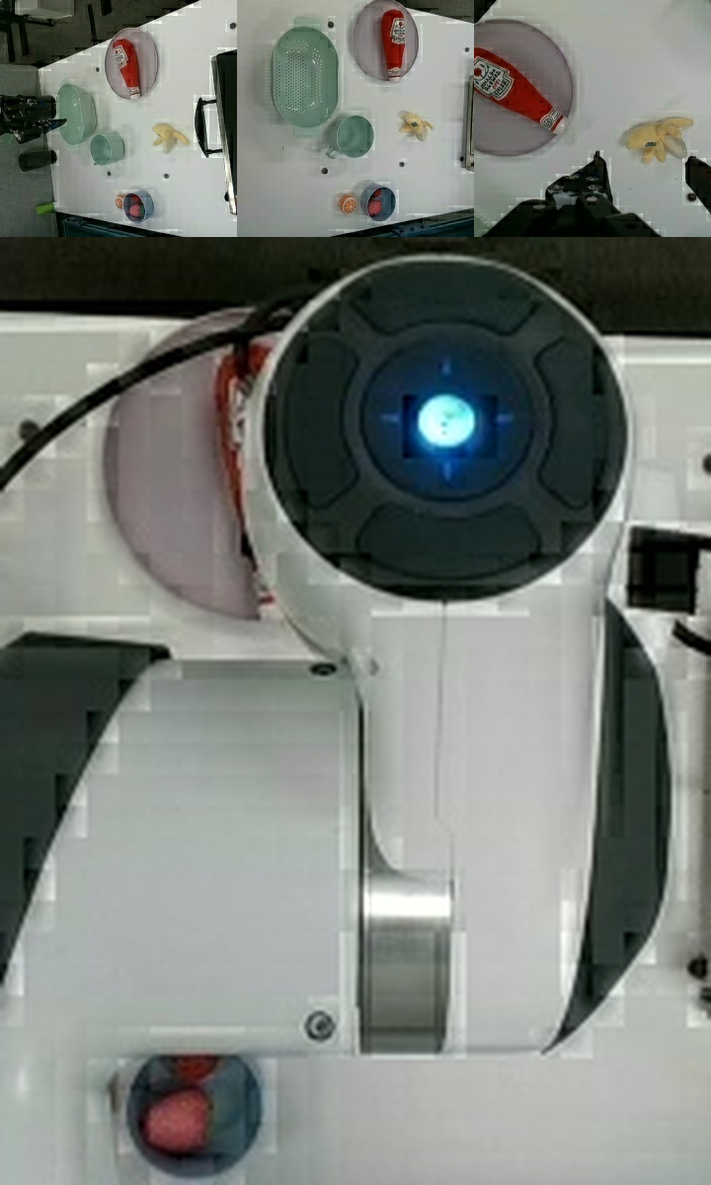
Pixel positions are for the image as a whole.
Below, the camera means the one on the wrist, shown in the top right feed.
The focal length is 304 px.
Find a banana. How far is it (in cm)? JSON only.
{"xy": [660, 138], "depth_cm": 57.2}
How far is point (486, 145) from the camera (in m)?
0.56
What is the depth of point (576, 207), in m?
0.11
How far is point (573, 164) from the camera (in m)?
0.58
